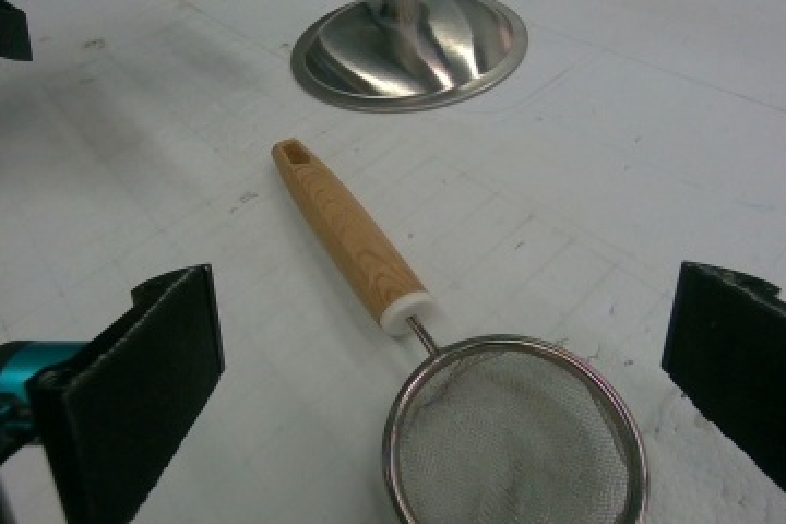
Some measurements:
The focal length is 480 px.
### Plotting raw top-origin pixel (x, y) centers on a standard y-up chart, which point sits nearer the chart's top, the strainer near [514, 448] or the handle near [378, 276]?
the strainer

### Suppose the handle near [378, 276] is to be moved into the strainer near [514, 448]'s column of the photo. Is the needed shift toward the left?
no

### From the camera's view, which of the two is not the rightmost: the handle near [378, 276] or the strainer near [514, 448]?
the handle

